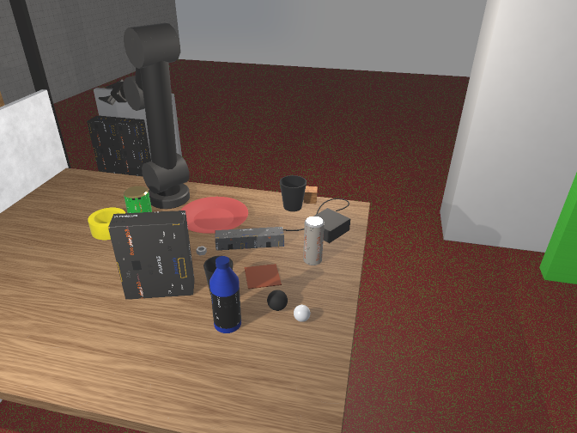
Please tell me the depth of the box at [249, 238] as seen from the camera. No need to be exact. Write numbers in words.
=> one hundred thirty centimetres
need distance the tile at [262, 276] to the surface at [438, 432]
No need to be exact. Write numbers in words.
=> eighty-five centimetres
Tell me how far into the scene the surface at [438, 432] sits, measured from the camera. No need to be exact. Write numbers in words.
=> one hundred fifty centimetres
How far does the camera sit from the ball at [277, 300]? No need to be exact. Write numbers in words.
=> one hundred seven centimetres
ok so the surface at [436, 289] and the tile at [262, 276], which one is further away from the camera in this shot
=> the surface at [436, 289]
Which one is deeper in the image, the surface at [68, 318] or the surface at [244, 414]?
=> the surface at [68, 318]
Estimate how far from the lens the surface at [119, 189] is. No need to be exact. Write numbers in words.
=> one hundred sixty-two centimetres
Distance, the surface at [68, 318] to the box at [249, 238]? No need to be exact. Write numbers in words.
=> fifty-one centimetres
